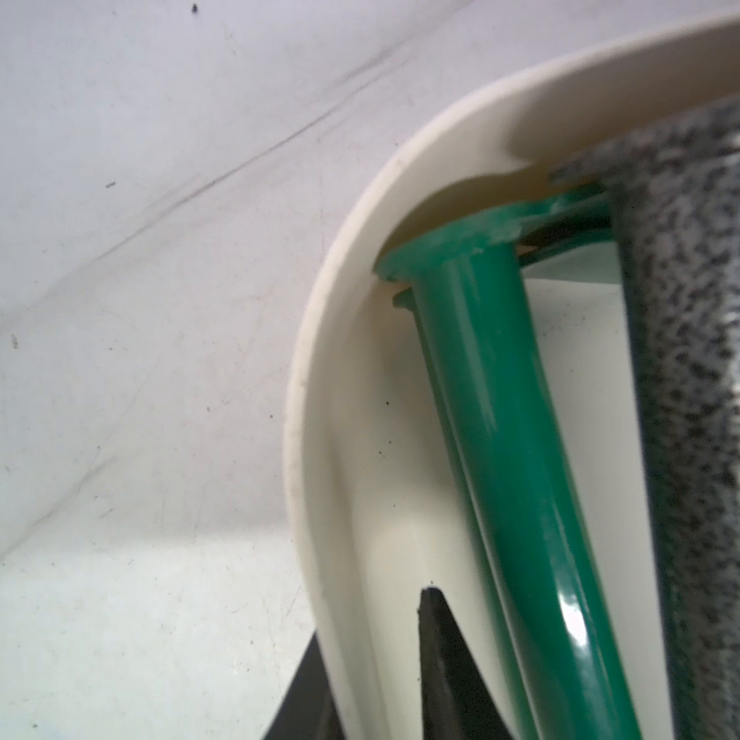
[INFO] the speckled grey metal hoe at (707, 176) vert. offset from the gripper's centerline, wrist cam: up by 85 millimeters
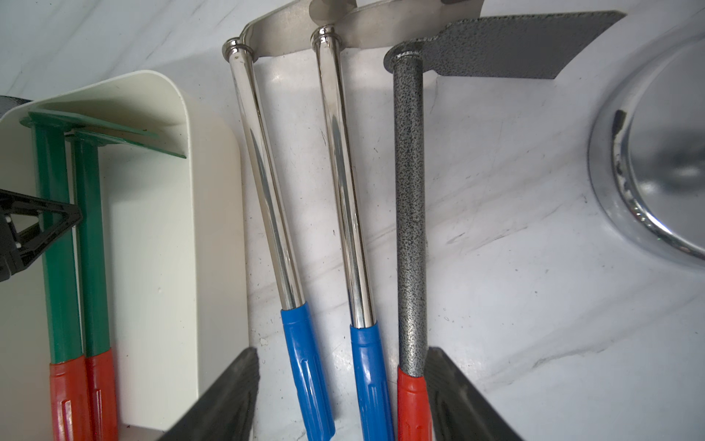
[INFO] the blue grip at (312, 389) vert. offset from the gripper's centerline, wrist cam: down by 130 millimeters
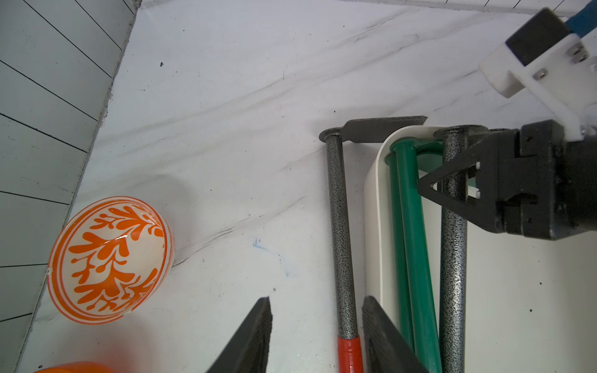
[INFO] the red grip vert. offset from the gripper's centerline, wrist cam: down by 158 millimeters
